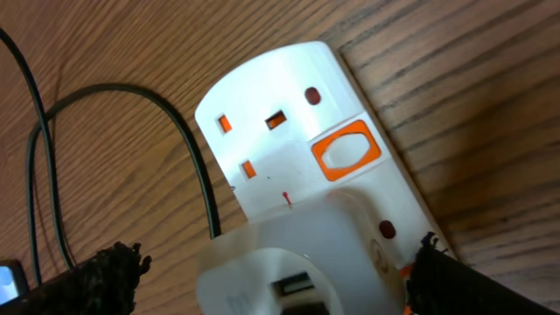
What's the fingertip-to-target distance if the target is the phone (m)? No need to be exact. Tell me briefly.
0.34 meters from the fingertips.
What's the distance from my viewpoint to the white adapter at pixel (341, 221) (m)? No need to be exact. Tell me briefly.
It's roughly 0.08 meters from the lens.
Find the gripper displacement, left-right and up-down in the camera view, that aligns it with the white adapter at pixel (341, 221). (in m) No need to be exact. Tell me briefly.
0.02 meters right and 0.02 meters up, then it's aligned.
